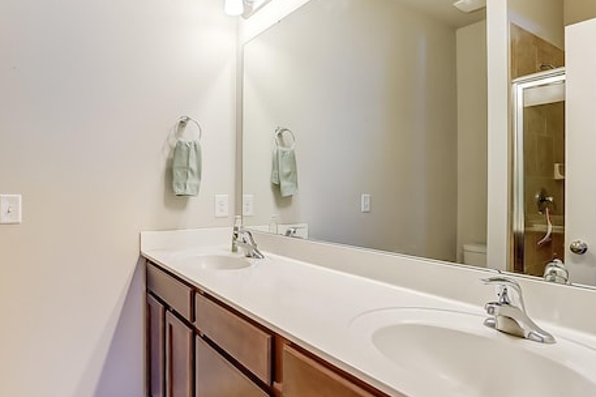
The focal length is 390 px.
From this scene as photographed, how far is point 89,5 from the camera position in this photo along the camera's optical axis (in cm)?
183

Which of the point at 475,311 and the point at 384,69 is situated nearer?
the point at 475,311

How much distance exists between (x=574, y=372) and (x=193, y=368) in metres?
1.14

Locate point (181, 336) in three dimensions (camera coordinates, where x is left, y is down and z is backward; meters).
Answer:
(0.46, 0.54, -1.52)

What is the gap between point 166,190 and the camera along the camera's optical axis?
206 centimetres

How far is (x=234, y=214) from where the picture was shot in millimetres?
2333

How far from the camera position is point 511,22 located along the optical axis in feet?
3.67

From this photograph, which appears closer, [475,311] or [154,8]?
[475,311]

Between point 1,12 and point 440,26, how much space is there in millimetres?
1789

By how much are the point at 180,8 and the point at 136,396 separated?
2.06 meters

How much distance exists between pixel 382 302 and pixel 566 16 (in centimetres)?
86

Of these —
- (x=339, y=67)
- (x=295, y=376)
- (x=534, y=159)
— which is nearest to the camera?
(x=295, y=376)

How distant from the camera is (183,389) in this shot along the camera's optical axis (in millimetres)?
1510

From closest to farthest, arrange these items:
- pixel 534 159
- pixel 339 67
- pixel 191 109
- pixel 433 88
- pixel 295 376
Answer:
pixel 295 376, pixel 534 159, pixel 433 88, pixel 339 67, pixel 191 109

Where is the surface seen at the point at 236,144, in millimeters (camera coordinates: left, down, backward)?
(367, -320, -2313)

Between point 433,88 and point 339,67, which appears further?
point 339,67

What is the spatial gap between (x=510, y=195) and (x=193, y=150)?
1509mm

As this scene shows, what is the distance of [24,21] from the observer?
5.49 feet

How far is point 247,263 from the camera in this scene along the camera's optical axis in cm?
186

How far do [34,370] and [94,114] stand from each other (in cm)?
122

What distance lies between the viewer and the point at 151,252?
195cm

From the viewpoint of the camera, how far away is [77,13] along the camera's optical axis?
1804 millimetres

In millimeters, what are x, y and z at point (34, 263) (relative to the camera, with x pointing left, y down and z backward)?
(1207, 295, -1722)
